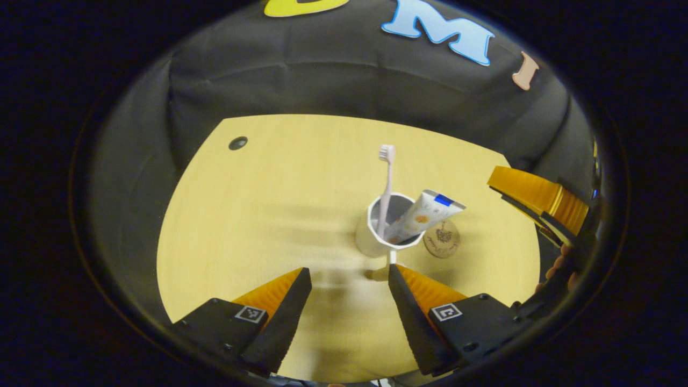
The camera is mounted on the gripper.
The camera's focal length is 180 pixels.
How far away from the viewer does the surface at (233,143) sit? Roughly is fine.
About 0.37 metres.

Check whether the distance from the camera to the surface at (348,114) exceeds 0.84 metres.
No.

At what distance from the camera does the surface at (469,97) appear? Roughly is fine.
About 0.39 metres.

Is the surface at (234,285) in excess of 0.5 metres from the lens?
No.

How much distance separates the camera from the surface at (374,324)? Roughly is fine.
About 0.21 metres.

Where along the depth axis is the surface at (391,88), counting from the camera? Roughly is fine.
About 0.42 metres.

How far does the camera sit from the surface at (298,293)? Roughly is fine.
About 0.11 metres.

